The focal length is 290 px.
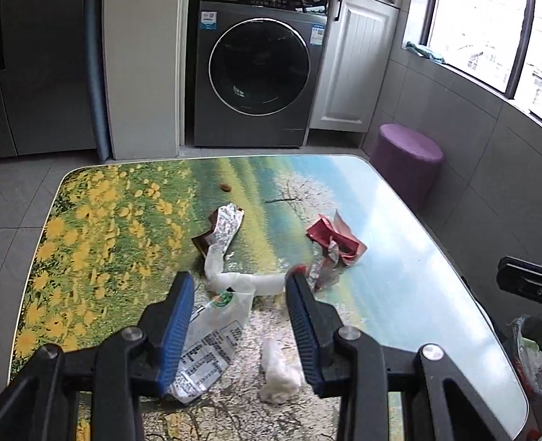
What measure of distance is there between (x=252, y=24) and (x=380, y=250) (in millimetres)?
1110

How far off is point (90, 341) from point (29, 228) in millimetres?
968

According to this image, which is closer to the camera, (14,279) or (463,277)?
(14,279)

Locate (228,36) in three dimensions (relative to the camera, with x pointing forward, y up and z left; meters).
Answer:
(1.049, 0.784, 0.167)

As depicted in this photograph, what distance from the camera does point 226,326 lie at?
0.794 ft

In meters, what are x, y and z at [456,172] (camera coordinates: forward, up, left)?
(1.047, 0.190, -0.804)

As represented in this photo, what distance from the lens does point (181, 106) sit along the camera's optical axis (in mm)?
1218

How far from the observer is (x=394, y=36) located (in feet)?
4.034

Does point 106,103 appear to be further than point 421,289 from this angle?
Yes

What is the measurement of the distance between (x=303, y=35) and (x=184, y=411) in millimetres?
1380

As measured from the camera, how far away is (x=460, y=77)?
0.918 m

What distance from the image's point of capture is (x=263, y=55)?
114.5 cm

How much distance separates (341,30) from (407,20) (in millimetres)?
384

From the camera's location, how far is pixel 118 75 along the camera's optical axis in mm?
969

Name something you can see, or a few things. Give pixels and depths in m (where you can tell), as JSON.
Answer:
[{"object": "clear printed wrapper", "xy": [209, 345]}, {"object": "silver-and-brown foil wrapper", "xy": [223, 228], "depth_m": 0.330}, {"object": "table", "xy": [409, 291], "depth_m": 0.340}, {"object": "small brown crumb", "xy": [226, 186], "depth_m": 0.434}, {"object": "white crumpled tissue", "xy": [280, 371], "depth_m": 0.222}, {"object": "twisted white plastic strip", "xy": [240, 282], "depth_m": 0.287}]

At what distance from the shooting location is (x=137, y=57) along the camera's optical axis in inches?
37.27

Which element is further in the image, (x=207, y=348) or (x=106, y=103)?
(x=106, y=103)

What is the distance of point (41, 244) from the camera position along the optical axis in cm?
29.2
